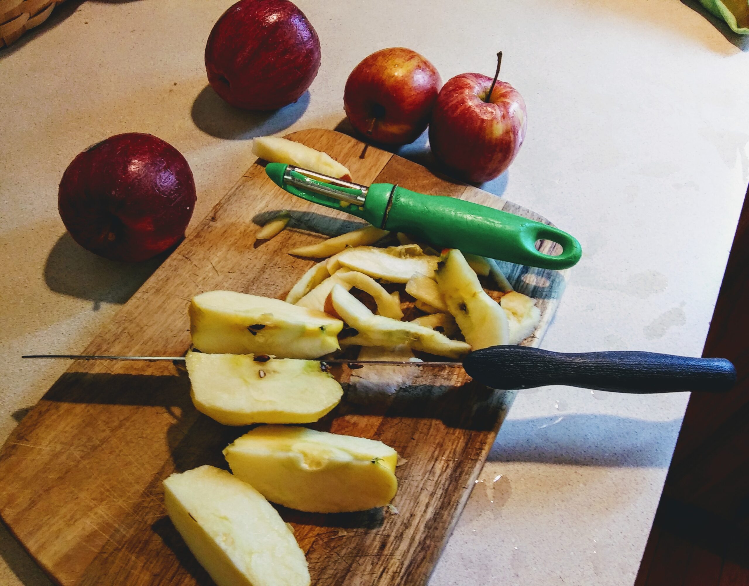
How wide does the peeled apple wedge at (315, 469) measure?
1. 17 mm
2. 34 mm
2
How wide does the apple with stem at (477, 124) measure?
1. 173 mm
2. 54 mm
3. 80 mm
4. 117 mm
2
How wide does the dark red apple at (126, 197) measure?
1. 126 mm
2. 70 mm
2
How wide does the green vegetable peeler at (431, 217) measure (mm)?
24 mm
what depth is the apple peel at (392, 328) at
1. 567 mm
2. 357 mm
2
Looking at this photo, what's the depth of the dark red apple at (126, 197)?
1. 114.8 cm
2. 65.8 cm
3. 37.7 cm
3
